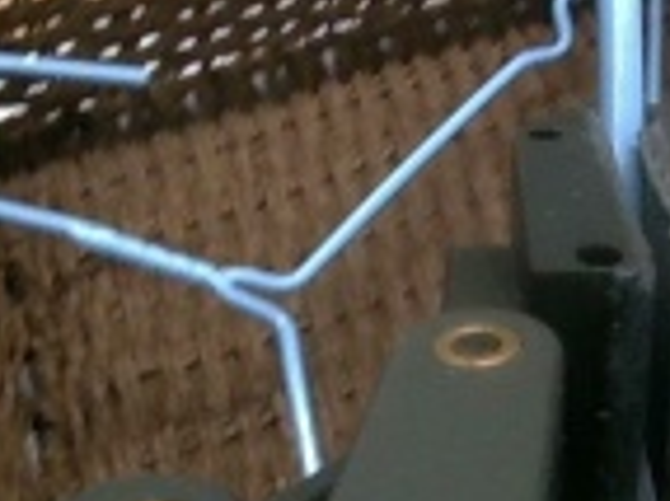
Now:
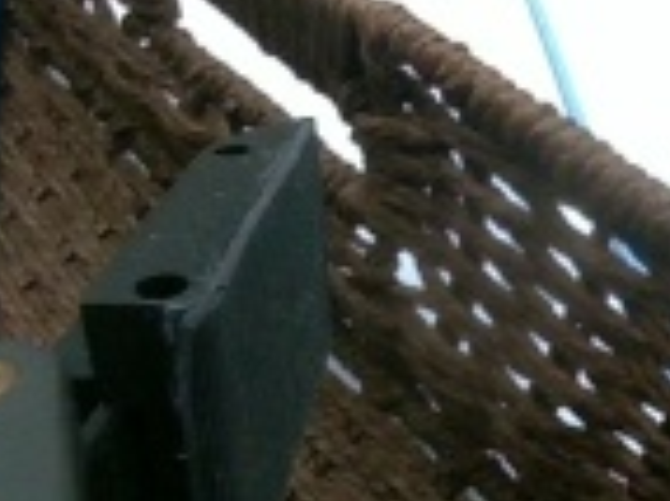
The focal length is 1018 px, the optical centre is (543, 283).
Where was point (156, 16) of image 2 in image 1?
out of view
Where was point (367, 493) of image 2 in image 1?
out of view
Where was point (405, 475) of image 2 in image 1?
out of view
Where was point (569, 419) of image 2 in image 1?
out of view
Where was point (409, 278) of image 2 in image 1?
out of view
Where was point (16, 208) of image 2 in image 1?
out of view
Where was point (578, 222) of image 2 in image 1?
out of view
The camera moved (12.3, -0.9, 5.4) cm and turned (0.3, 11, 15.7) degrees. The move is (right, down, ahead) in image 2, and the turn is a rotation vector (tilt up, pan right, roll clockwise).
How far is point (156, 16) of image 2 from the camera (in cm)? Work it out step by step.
Match in image 1: out of view, so can't triangulate
Depth by eye ≈ 25.1 cm
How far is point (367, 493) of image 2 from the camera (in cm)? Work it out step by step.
Match in image 1: out of view, so can't triangulate
Depth by eye ≈ 24.1 cm
